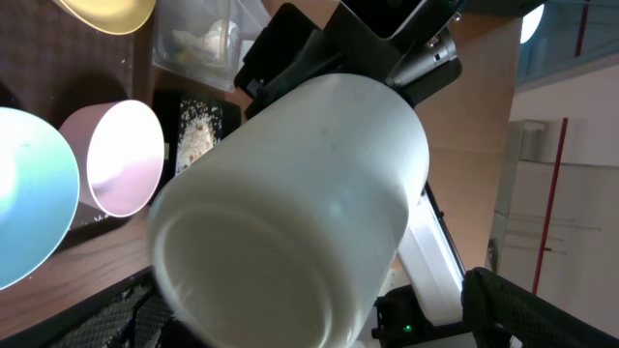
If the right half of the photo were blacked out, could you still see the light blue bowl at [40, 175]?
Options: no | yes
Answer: yes
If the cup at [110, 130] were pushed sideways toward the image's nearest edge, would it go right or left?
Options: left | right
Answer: left
